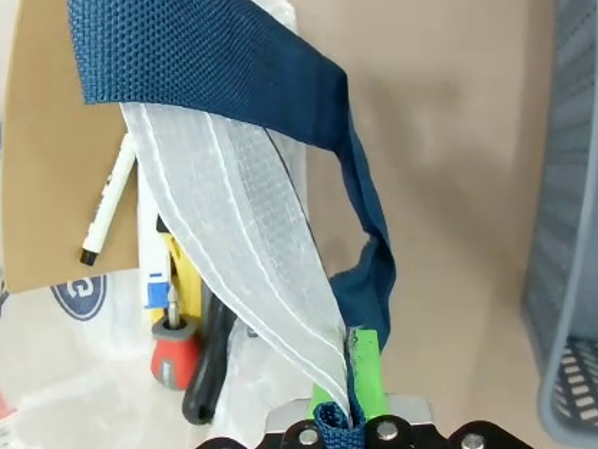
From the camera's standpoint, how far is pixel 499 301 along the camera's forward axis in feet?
1.01

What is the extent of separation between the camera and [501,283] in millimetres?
306

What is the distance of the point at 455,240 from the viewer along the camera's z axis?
314mm

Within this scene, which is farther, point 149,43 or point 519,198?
point 519,198

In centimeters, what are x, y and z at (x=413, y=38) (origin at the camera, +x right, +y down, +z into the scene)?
(7.4, -11.8, 31.3)

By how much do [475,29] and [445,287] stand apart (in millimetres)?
163

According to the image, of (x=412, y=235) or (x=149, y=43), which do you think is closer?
(x=149, y=43)

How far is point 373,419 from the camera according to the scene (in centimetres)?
10.6

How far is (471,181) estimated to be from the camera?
1.017ft

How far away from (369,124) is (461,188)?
69 mm

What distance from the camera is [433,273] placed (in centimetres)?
31.8

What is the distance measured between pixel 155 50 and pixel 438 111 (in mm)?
256

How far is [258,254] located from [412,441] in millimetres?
51

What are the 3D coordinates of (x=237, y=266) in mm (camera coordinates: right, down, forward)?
(-13, 9, 108)

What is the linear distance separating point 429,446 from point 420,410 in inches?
0.70

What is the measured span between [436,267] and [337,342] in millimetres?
208

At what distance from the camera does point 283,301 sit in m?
0.11

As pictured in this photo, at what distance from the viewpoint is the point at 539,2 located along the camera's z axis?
29.1cm

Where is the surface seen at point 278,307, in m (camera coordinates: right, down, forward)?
(-0.004, 0.018, 0.114)

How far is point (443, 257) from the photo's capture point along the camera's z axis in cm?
31.6
